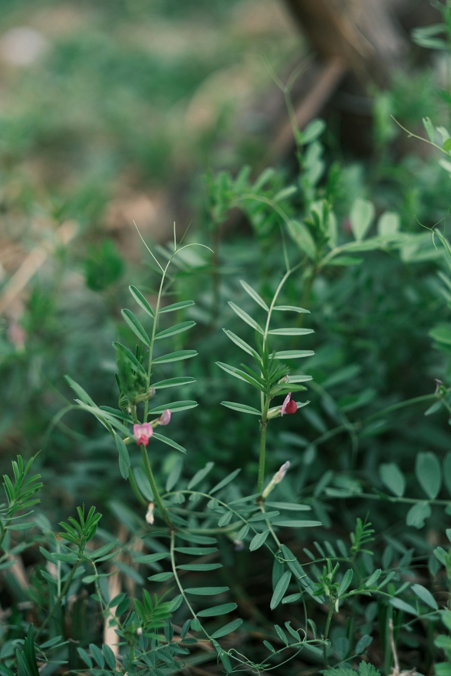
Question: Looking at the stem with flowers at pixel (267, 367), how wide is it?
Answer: 3.5 centimetres

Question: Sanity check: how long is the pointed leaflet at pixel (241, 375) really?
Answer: 2.1 centimetres end to end.

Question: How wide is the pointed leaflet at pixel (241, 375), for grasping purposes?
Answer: Around 0.3 centimetres, I'd say.

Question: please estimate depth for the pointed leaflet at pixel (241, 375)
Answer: The depth is 36.2 centimetres.

